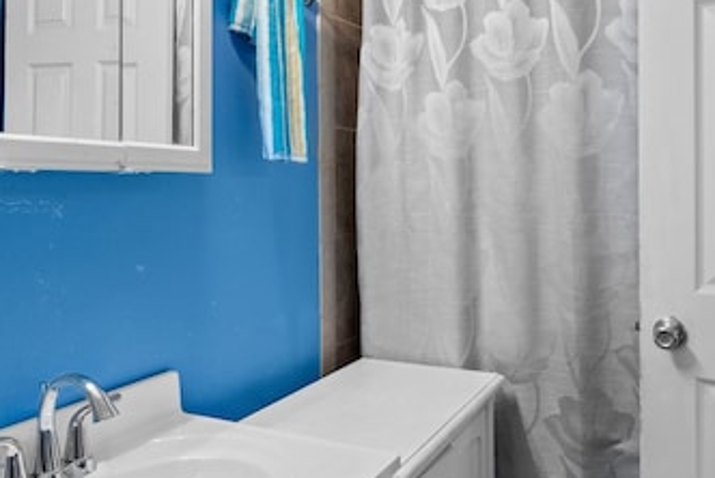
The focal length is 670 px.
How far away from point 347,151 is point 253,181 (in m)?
0.46

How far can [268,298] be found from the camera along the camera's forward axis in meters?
1.57

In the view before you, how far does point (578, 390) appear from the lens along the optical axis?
160 centimetres

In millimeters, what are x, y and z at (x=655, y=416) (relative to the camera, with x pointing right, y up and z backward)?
(648, -385, -1435)

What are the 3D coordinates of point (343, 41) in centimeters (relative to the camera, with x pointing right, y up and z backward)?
(-4, 55, -187)

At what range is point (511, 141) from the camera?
1.62 meters

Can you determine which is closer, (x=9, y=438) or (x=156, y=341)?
(x=9, y=438)

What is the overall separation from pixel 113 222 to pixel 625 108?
1134 mm

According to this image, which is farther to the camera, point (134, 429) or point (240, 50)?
point (240, 50)

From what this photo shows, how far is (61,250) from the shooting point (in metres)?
1.09

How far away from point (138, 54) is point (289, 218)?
611 mm

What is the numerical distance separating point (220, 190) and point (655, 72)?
0.96 meters

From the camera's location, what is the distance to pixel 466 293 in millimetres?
1718

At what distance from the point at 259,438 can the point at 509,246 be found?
81 cm

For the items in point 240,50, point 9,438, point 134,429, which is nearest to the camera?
point 9,438

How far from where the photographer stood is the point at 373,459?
1046mm

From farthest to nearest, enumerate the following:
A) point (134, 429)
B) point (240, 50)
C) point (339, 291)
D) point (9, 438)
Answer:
point (339, 291) → point (240, 50) → point (134, 429) → point (9, 438)

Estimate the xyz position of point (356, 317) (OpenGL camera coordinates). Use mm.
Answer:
(-1, -227, -1943)

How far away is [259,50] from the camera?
138cm

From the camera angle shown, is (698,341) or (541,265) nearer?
(698,341)

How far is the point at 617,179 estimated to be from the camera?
1.53 metres

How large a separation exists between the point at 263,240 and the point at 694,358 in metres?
0.97

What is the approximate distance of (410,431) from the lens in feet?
4.28
